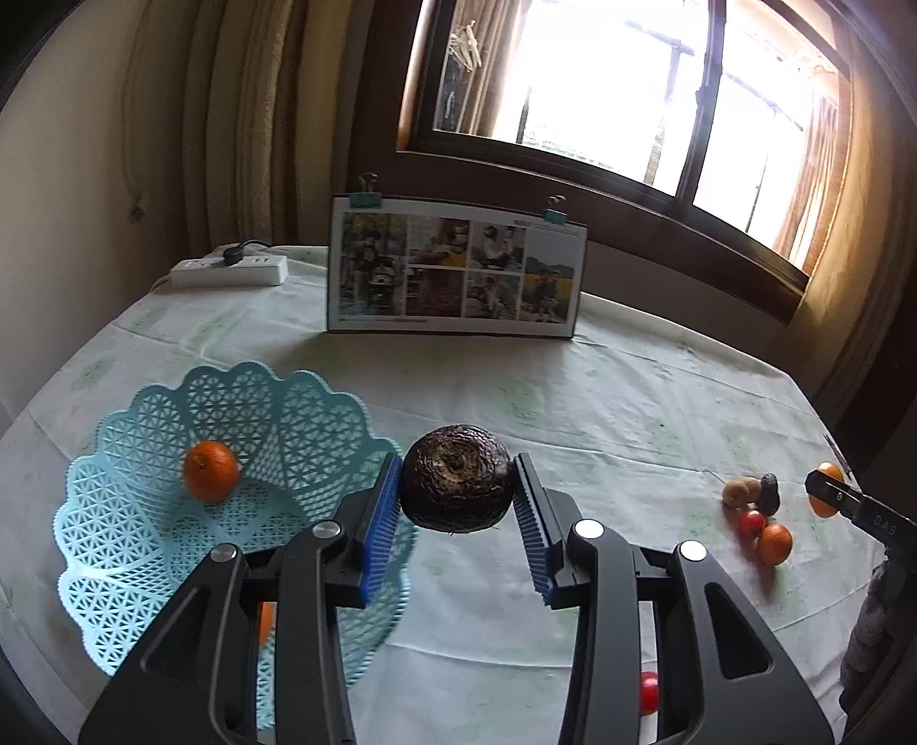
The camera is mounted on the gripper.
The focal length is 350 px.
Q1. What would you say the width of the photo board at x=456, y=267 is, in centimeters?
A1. 14.1 centimeters

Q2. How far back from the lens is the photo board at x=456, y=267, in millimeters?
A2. 364 millimeters

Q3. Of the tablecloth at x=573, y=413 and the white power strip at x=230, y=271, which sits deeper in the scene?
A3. the white power strip

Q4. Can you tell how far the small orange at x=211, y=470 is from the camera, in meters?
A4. 0.166 meters

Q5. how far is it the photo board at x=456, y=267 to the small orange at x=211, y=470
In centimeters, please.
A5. 30.0 centimeters

